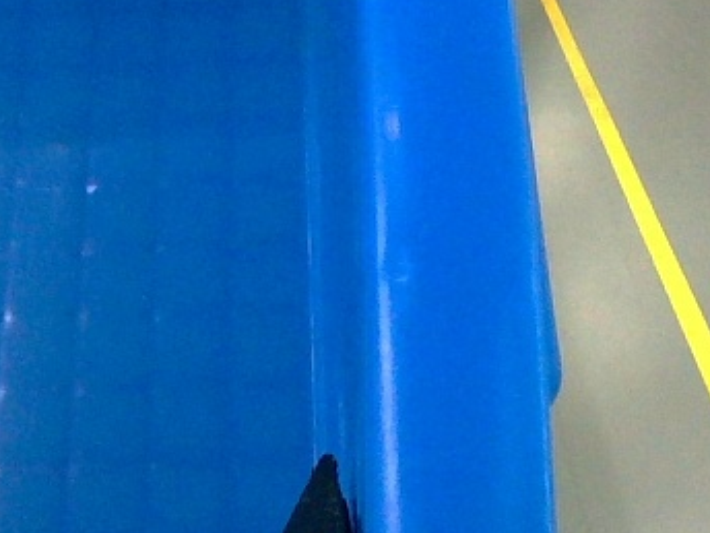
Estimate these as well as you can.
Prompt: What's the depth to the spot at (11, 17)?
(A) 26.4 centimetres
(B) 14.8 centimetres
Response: A

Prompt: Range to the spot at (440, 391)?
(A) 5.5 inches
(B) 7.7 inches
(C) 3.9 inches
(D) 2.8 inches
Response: D

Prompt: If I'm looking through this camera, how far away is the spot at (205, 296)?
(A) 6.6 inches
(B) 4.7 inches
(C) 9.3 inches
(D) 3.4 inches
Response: C

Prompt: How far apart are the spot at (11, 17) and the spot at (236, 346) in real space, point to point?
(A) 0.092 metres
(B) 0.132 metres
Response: B

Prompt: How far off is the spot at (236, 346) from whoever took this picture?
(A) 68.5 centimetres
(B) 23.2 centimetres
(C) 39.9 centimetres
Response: B

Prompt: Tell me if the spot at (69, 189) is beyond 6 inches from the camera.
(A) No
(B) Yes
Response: B

